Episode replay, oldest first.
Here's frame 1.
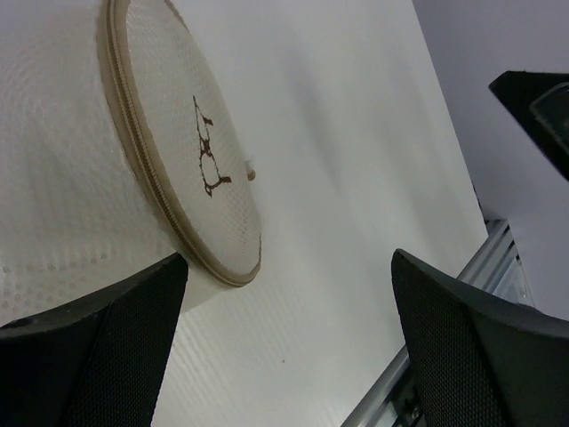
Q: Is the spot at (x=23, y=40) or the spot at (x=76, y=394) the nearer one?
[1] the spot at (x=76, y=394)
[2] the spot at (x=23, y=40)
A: 1
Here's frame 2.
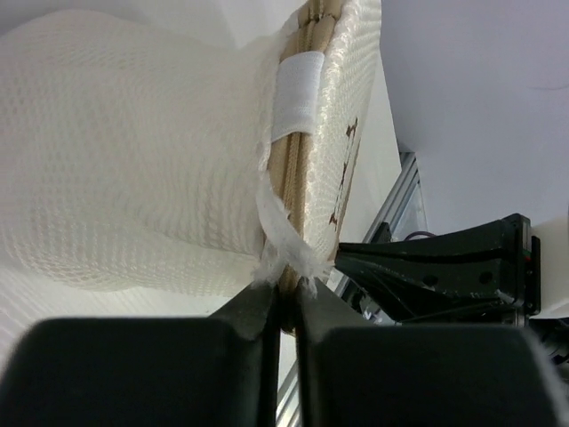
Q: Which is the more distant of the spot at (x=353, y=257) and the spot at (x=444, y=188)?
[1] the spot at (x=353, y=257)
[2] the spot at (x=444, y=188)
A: 2
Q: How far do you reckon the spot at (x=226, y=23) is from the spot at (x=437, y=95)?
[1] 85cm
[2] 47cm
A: 2
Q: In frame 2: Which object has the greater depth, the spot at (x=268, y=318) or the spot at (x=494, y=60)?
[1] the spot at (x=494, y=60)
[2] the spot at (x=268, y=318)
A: 1
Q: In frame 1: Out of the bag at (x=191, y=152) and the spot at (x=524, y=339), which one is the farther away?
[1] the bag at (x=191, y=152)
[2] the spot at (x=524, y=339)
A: 1
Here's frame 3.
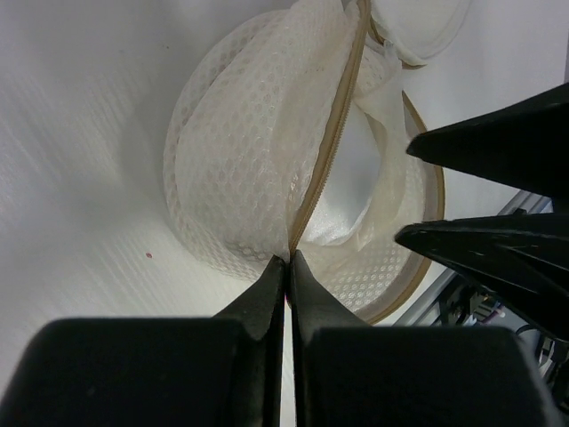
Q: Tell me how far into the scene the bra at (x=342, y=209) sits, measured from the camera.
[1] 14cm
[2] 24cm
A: 2
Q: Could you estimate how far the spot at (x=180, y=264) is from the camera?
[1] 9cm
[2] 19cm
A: 2
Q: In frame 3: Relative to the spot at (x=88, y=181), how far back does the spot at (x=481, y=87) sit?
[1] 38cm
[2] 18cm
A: 2
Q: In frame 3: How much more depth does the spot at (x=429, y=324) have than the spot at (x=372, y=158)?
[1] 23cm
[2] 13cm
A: 2
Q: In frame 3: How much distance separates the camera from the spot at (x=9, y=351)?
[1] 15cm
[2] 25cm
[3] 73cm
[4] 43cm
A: 1
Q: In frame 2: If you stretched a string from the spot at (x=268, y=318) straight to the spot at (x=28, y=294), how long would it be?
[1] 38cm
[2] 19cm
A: 2
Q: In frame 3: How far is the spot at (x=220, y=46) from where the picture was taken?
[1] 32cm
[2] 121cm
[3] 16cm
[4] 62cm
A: 3
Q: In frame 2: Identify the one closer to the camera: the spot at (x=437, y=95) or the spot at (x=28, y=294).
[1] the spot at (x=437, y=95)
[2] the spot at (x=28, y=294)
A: 2
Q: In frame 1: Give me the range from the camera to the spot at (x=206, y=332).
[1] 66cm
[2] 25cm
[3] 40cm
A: 2
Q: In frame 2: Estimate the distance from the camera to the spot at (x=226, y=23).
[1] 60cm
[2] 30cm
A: 2
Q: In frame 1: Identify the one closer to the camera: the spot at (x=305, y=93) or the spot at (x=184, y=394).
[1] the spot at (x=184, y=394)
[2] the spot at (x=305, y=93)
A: 1
